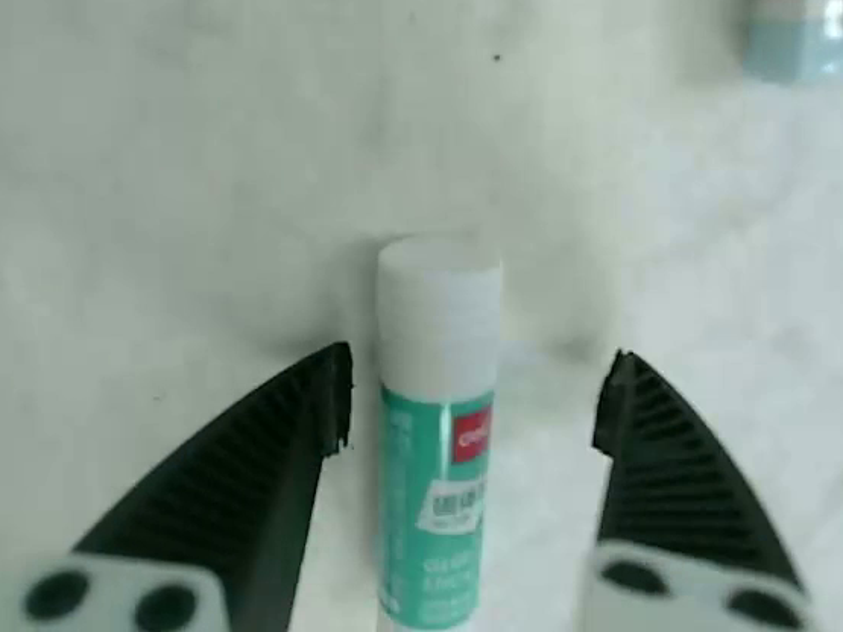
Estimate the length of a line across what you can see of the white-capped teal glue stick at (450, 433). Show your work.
Physical span: about 2.1 cm
Edge pixels: (385, 433), (489, 433)
Span in pixels = 489 - 385 = 104 px
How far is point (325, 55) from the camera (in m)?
0.126
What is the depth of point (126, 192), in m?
0.133
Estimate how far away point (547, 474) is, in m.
0.165
